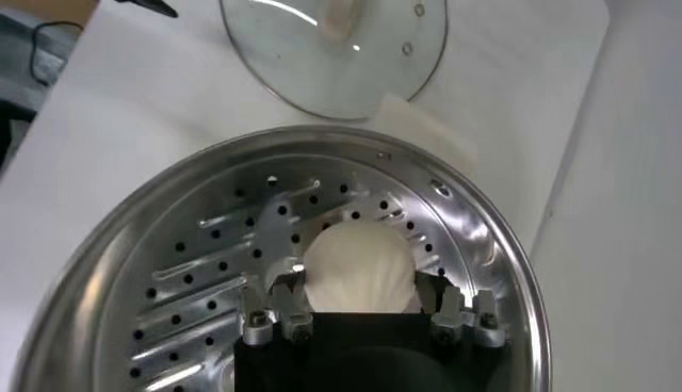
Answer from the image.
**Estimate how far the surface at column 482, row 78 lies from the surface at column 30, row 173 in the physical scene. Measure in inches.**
20.5 inches

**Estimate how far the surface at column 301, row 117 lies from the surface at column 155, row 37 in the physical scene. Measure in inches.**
6.8 inches

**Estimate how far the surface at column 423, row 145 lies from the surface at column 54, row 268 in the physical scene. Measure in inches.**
16.4 inches

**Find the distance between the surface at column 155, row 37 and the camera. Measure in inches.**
14.4 inches

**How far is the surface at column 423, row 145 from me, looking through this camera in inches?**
17.1 inches

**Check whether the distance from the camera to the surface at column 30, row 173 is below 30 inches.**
Yes

